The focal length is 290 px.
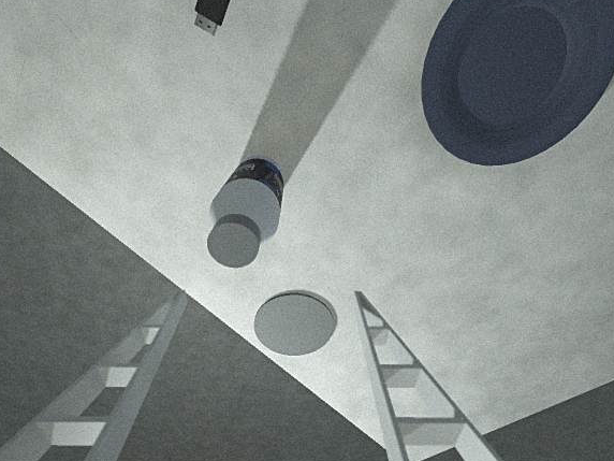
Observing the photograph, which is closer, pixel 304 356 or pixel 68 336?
pixel 304 356

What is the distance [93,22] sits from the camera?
0.226m

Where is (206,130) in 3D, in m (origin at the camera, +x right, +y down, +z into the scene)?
(-0.094, -0.092, 0.265)

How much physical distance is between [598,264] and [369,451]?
6.477 feet

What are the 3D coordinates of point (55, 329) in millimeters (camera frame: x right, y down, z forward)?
(-1169, 457, 1317)

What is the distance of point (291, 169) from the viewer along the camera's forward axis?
28.4 centimetres

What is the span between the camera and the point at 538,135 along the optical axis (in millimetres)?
267

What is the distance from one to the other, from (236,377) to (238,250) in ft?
5.092

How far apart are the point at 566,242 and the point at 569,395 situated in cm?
28.2

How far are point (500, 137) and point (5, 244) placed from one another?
5.313 ft

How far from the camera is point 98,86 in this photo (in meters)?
0.246

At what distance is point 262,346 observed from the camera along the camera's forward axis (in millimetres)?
388

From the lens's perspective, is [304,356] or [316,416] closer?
[304,356]

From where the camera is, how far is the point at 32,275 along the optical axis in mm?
1185

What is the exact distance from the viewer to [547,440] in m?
1.803

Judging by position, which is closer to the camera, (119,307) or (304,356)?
(304,356)

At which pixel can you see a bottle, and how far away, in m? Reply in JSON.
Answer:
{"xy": [246, 212], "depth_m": 0.179}

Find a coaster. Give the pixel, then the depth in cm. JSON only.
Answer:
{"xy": [293, 323], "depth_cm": 36.7}

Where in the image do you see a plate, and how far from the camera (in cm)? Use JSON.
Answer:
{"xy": [522, 60], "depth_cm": 24.6}

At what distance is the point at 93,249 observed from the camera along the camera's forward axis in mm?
1141
